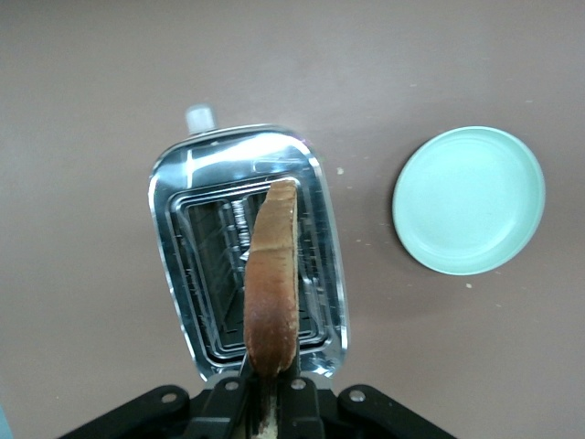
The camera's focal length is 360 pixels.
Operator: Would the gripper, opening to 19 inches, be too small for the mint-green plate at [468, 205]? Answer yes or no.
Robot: no
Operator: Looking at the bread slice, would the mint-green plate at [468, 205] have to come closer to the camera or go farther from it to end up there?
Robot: closer
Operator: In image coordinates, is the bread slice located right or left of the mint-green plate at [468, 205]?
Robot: left
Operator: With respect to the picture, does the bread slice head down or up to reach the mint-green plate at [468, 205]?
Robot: up
